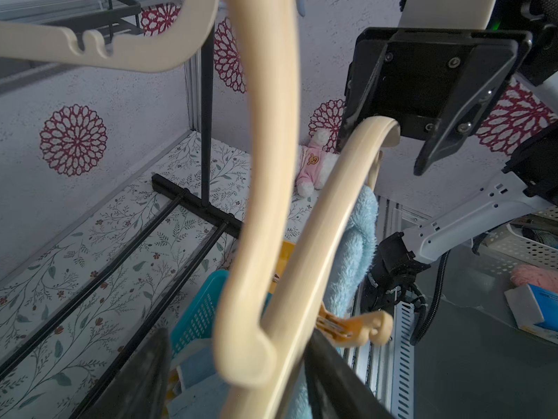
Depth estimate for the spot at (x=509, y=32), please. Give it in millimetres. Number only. 167
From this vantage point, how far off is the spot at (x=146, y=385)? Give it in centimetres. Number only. 7.2
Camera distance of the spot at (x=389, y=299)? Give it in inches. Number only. 23.2
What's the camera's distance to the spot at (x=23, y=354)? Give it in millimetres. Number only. 359
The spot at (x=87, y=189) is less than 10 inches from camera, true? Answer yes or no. No
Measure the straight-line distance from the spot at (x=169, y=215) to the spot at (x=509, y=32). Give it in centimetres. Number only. 64.7
